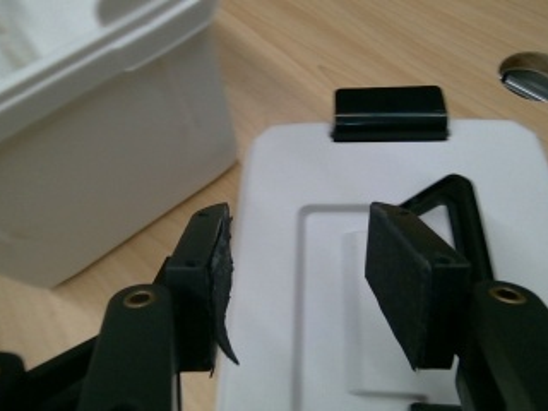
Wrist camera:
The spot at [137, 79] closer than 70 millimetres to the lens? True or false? False
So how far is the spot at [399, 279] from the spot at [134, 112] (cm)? 14.2 centimetres
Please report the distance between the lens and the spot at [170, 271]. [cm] 7.1 centimetres
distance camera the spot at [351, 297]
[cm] 20.6 centimetres
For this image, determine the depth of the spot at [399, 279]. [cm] 8.1 centimetres
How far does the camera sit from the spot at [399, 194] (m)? 0.223 metres
